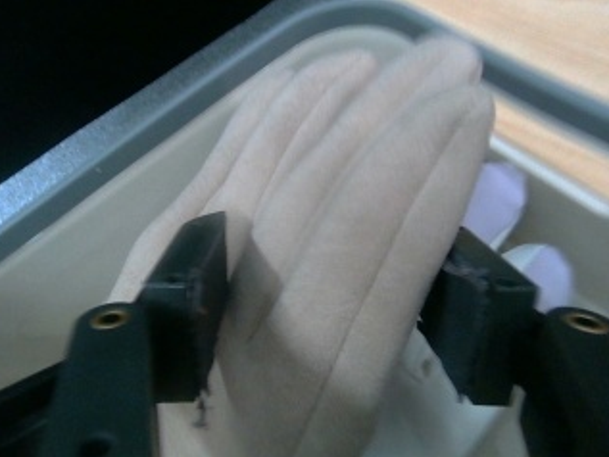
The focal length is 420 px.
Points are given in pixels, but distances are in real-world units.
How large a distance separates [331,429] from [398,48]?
0.476ft

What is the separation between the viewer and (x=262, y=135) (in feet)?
0.446

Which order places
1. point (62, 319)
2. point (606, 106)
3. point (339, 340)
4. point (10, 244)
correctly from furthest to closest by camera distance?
point (62, 319) > point (10, 244) > point (606, 106) > point (339, 340)

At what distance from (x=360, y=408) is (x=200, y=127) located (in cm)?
13.4

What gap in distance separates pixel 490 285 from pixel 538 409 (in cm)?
2.0

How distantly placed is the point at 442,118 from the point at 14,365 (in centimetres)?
19.7

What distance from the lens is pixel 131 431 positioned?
48 mm

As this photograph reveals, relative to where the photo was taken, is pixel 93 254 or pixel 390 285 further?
pixel 93 254

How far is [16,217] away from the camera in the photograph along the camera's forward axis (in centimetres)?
15.5

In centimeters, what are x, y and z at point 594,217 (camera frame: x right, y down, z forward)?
(9.6, -0.4, 14.5)

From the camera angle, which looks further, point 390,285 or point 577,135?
point 577,135

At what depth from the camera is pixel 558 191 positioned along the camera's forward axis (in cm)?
14.7

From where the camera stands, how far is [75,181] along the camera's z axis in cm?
16.0

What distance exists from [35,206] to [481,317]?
6.32 inches

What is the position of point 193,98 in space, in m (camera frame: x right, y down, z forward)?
(-0.046, -0.054, 0.170)

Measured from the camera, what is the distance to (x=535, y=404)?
0.069 m

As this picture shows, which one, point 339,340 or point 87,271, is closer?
point 339,340

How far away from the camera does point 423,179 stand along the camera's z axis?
0.084 meters

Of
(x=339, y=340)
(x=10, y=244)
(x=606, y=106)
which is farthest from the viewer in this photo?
(x=10, y=244)

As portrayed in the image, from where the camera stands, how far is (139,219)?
0.177 m

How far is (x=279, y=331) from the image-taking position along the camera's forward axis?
0.086 metres

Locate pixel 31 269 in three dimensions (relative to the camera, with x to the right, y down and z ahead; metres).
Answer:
(-0.112, 0.017, 0.163)
